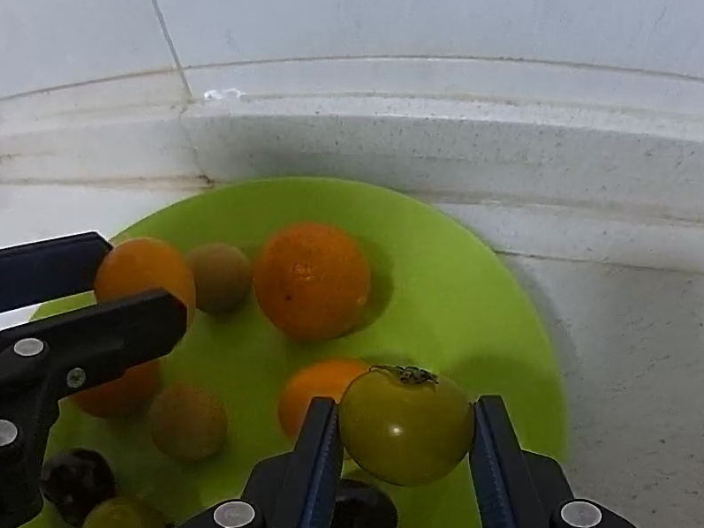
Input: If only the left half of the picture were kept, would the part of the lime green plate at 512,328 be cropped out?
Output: yes
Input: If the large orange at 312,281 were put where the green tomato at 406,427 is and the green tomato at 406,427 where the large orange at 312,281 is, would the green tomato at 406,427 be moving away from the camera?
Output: yes
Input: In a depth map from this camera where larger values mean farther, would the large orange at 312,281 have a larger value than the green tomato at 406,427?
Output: yes
